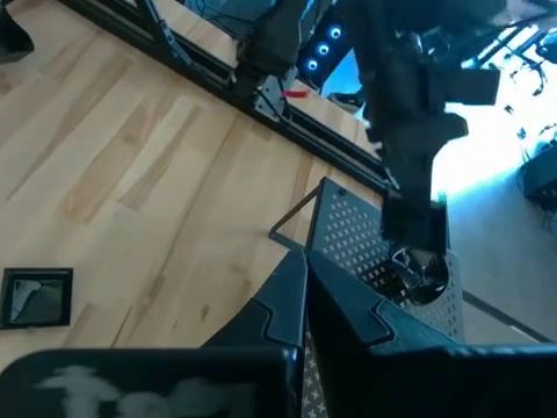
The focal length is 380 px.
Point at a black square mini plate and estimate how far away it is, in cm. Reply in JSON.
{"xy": [36, 288], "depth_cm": 38.8}
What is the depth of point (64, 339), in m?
0.385
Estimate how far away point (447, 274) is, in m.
0.446
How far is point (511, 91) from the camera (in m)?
4.076
